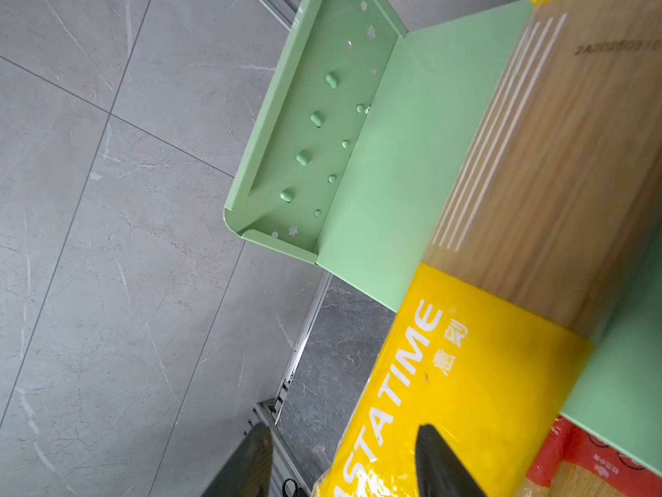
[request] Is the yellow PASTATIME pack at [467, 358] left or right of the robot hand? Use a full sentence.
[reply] In this image, the yellow PASTATIME pack at [467, 358] sits on the gripper's right.
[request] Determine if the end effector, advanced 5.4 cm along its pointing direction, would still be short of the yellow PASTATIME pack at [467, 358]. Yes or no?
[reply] No
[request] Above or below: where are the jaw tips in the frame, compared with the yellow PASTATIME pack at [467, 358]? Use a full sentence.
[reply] The jaw tips appear below the yellow PASTATIME pack at [467, 358] in the frame.
